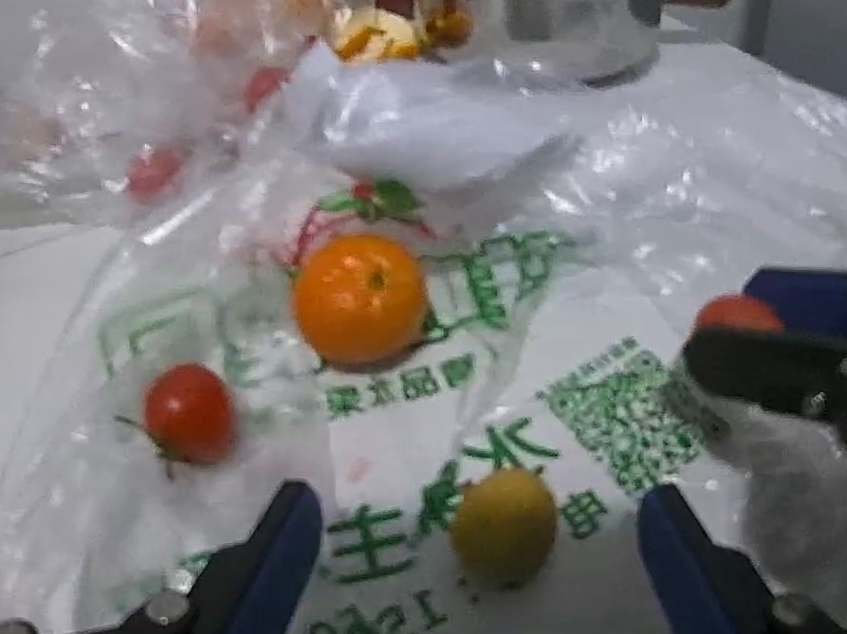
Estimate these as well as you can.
[request] If the yellow fruit @ x=503, y=532 stays put, which way does the tomato @ x=728, y=310 go to reach it, right or left?
[reply] Left
[request] Compared with 50 mm, is the yellow fruit @ x=503, y=532 narrower? Answer yes or no.
[reply] Yes
[request] Using the yellow fruit @ x=503, y=532 as the origin, is the tomato @ x=728, y=310 up or down along the image's vertical axis?
[reply] Up
